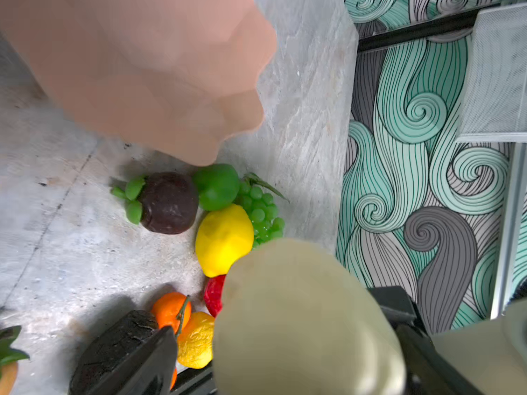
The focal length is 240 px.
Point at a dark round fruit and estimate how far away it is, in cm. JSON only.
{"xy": [169, 196], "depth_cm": 21.2}
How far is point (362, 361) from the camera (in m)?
0.069
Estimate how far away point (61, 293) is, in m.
0.199
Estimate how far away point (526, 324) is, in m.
0.109
